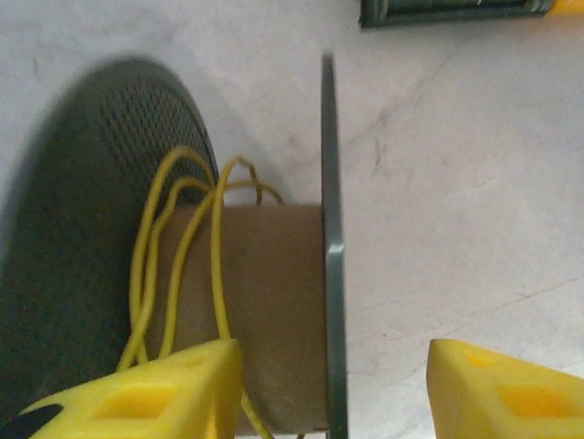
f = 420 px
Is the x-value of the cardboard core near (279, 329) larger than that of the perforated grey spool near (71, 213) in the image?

yes

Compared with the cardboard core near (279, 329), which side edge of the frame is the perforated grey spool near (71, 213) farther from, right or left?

right

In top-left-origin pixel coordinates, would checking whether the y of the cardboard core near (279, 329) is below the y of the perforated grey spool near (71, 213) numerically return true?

no

